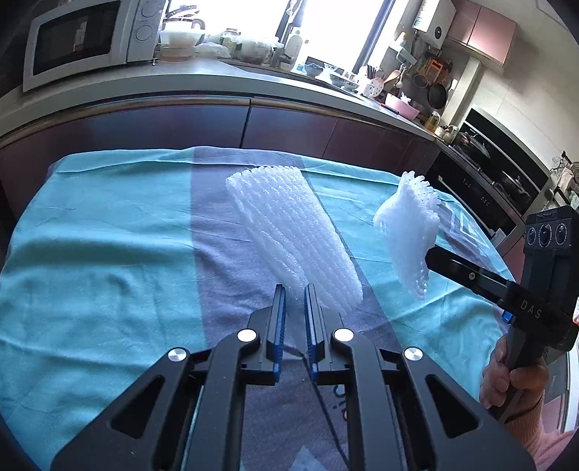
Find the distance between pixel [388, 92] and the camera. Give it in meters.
Roughly 1.293 m from the viewpoint.
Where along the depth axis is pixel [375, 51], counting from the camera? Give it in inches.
The depth is 45.9 in.
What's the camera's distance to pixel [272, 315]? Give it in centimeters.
I'd say 9.1 cm.
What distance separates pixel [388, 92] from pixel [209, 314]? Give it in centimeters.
roughly 175.8 cm
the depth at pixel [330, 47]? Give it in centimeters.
Its depth is about 108.1 cm.
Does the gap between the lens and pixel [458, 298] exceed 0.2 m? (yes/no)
yes
